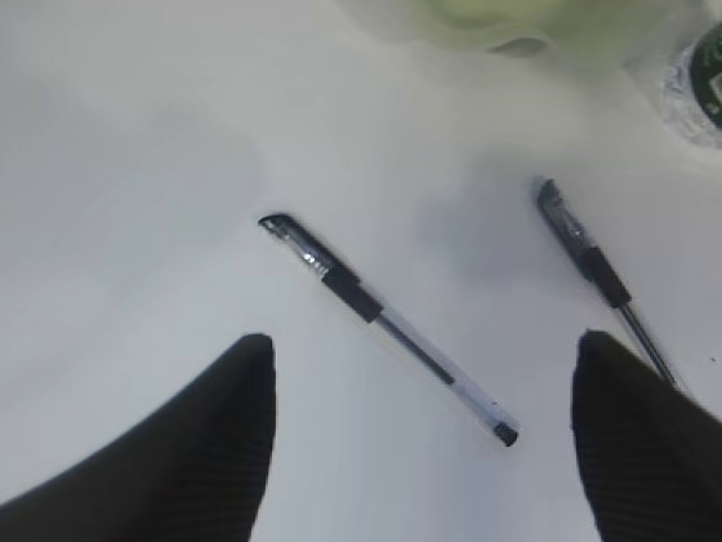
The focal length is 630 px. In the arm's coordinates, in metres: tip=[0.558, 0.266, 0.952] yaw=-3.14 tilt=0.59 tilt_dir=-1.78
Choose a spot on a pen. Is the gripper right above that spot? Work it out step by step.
Pen: pixel (339, 278)
Spot straight below the gripper: (364, 359)
Offset right in the picture ≈ -0.013 m
Offset up in the picture ≈ 0.036 m
Picture right, in the arm's axes = (cos(yaw), sin(yaw)) = (cos(-3.14), sin(-3.14)) = (-1.000, -0.002)
Picture up, in the arm's axes = (-sin(yaw), cos(yaw)) = (0.002, -1.000)
Move = offset right × picture right + offset up × picture up = -0.013 × (-1.000, -0.002) + 0.036 × (0.002, -1.000) = (0.013, -0.036) m
New position = tip + move = (0.558, 0.266) + (0.013, -0.036) = (0.571, 0.230) m
Length of the move = √(0.013² + (-0.036)²) = 0.038 m
Lined up (within 0.02 m)? 0.038 ≥ 0.02, so no
